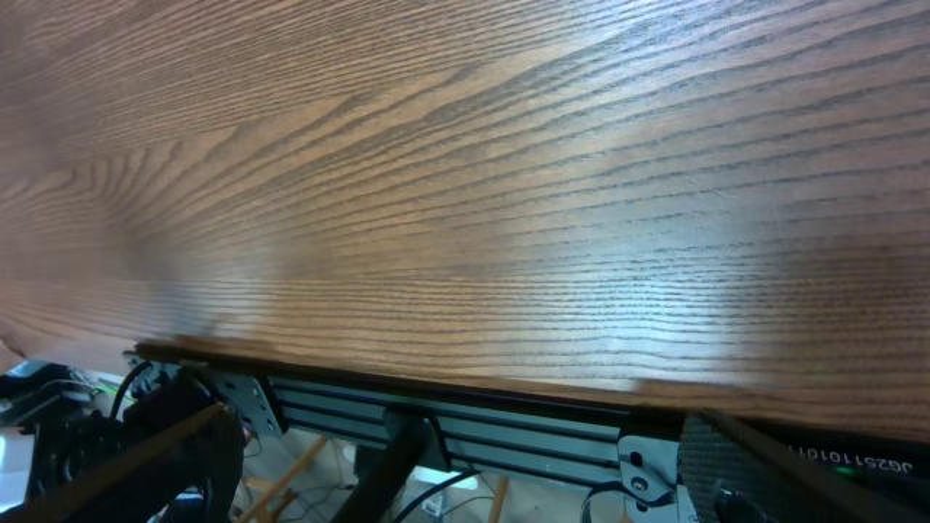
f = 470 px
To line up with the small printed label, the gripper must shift right.
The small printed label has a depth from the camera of 0.208 m.
